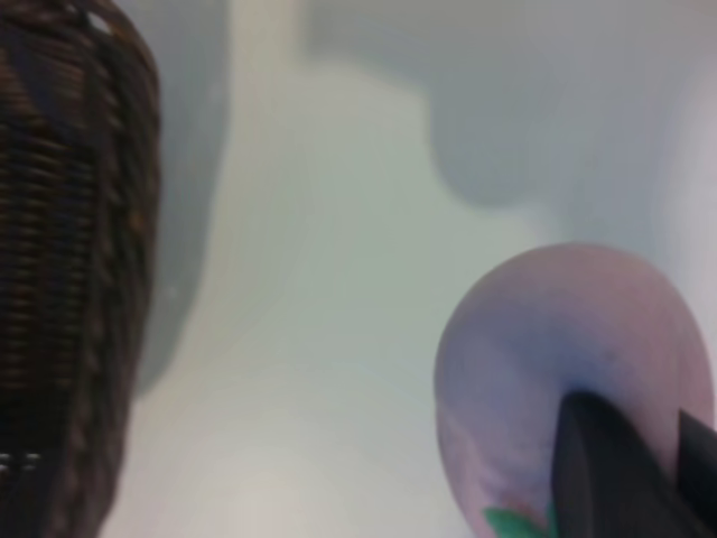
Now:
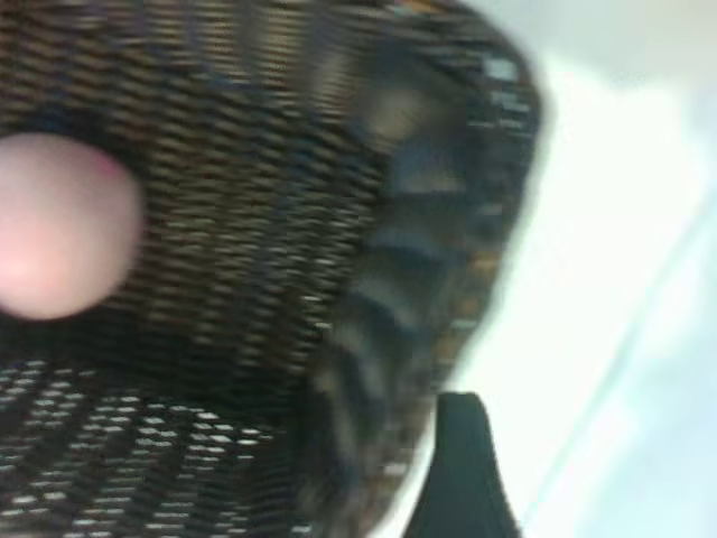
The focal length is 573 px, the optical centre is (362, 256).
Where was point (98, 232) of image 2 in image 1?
out of view
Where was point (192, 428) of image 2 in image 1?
out of view
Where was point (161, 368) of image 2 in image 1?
out of view
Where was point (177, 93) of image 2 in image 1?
out of view
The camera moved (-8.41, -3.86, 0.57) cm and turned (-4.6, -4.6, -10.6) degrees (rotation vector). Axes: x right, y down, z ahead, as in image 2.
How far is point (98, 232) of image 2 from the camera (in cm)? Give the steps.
In image 1: out of view, so can't triangulate
Depth by eye ≈ 21.7 cm
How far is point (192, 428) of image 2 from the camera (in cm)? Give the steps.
In image 1: out of view, so can't triangulate
Depth by eye ≈ 25.7 cm
